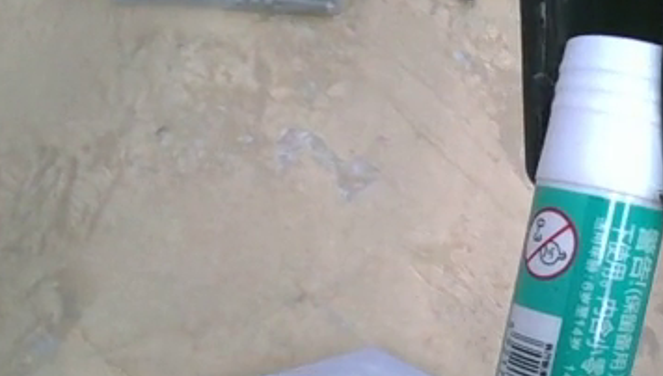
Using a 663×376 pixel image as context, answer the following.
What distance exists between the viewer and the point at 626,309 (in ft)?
0.339

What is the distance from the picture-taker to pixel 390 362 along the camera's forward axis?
1.295 feet

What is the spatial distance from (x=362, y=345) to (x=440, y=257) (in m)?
0.068

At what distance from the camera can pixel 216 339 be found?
39.8 cm

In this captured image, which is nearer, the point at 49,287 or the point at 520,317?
the point at 520,317

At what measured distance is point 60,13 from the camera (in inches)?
18.36

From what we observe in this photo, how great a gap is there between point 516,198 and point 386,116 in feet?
0.294

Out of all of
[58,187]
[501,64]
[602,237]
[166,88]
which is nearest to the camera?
[602,237]

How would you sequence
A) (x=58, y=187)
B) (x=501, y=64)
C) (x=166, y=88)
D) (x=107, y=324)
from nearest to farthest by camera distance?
(x=107, y=324)
(x=58, y=187)
(x=166, y=88)
(x=501, y=64)

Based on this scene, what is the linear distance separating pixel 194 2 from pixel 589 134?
1.327 feet

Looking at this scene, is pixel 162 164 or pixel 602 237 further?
pixel 162 164

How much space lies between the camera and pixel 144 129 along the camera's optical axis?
17.42 inches

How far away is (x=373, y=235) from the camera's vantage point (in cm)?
43.6

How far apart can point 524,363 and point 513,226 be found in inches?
14.00

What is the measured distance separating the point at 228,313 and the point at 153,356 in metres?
0.039

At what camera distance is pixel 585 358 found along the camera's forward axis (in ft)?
0.338

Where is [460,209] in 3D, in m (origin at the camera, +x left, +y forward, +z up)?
(-0.074, 0.453, -0.012)

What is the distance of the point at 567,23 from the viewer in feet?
0.375

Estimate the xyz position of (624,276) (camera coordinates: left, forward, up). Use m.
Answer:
(-0.040, 0.103, -0.012)

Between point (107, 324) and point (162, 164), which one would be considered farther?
point (162, 164)

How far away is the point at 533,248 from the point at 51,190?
34.8 cm

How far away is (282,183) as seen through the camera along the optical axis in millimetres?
442

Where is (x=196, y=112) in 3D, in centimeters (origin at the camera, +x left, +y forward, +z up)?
(6.8, 45.3, 3.9)
